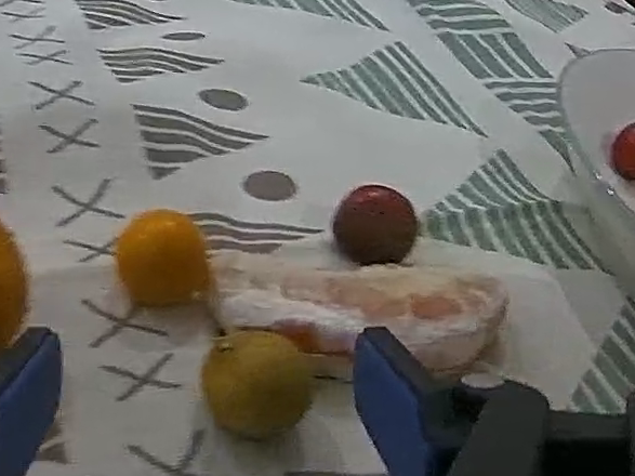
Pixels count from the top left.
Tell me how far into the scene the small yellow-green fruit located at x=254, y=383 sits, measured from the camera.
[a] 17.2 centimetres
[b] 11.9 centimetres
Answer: [a]
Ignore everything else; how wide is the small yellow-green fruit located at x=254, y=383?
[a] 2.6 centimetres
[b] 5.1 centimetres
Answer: [a]
